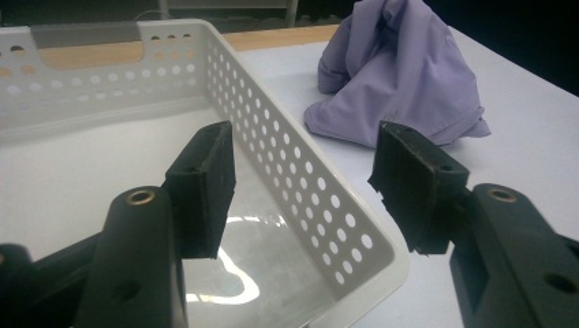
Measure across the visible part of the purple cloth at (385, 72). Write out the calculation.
Actual size ≈ 16.9 cm
Edge pixels: (318, 75), (469, 69)
Size in the image = √((469 − 318)² + (75 − 69)²) = 151 px
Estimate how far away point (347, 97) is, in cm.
30.2
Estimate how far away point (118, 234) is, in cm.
6.3
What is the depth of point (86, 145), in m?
0.269
